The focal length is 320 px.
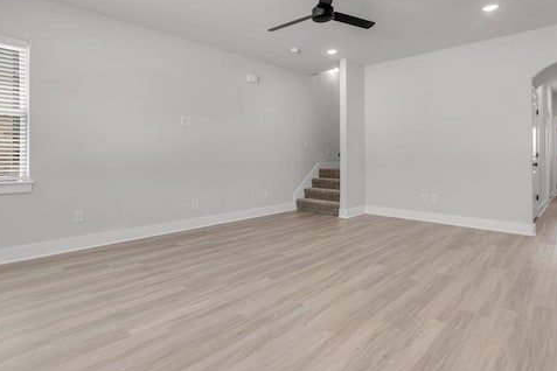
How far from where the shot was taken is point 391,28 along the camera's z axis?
4409mm

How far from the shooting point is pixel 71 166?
357cm

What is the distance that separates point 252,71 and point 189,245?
3.36 meters

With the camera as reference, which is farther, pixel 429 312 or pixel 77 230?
pixel 77 230

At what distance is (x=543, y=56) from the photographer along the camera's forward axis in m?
4.54

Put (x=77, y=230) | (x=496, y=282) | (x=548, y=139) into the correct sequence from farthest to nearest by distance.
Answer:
(x=548, y=139)
(x=77, y=230)
(x=496, y=282)

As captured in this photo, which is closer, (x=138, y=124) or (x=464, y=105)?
(x=138, y=124)

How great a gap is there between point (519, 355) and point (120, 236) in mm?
3992

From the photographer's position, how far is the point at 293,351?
5.99 feet

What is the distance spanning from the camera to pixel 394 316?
2.28 metres

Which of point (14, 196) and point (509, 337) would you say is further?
point (14, 196)

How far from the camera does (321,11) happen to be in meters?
3.15

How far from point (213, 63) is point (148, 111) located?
1.42m

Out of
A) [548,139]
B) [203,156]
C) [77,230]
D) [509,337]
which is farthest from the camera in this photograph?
[548,139]

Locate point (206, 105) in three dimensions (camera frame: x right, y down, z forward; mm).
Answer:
(-1151, -1259, 4961)

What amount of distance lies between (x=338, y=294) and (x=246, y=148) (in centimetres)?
356

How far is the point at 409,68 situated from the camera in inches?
226

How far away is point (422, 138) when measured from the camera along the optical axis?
570 centimetres

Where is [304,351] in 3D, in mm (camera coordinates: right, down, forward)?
(134, 918, 1831)

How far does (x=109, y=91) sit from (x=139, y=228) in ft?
5.90

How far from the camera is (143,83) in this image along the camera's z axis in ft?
13.6

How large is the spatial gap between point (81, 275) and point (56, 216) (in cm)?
105

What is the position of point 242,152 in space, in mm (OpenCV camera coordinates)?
(-650, -586, 5582)
